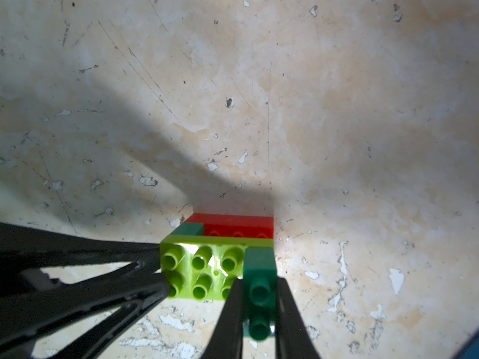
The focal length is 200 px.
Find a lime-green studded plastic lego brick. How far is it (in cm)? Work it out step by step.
Position in the image: (201, 262)
Endpoints: (214, 299), (216, 237)
Size in the image = sqrt((216 - 214)^2 + (299 - 237)^2) = 62 px
Real size: about 3.2 cm
Depth = focal length * real size / size in the image = 200 * 3.2 / 62 = 10.3 cm
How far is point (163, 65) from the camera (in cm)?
14.6
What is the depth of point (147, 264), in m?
0.115
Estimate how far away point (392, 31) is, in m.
0.132
